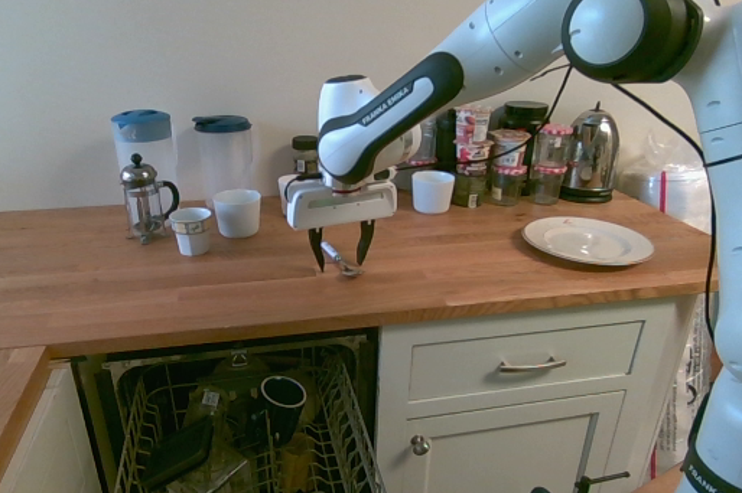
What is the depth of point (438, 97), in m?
0.715
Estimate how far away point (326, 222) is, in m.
1.021
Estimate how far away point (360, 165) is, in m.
0.813
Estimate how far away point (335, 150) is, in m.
0.818
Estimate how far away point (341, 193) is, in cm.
99.0
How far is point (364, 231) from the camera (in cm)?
106.4
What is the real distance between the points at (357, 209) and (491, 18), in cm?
42.6
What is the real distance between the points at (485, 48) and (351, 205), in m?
0.396
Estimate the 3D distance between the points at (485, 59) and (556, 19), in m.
0.088
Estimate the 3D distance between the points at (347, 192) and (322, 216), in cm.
6.3
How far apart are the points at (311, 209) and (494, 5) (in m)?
0.446
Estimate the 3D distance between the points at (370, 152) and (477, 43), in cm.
19.4
